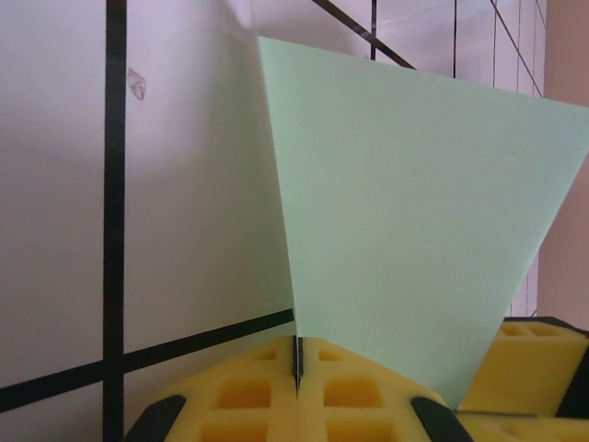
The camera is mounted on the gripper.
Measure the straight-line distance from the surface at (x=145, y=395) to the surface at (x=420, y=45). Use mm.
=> Somewhere around 187 millimeters.
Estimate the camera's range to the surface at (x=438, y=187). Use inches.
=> I'd say 3.5 inches.
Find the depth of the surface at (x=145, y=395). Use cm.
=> It's 7.6 centimeters away.
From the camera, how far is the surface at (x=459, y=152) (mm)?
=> The camera is 87 millimeters from the surface at (x=459, y=152).
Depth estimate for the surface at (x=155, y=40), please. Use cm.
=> It's roughly 7.5 centimeters from the lens.
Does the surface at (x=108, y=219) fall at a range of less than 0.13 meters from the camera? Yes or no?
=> Yes
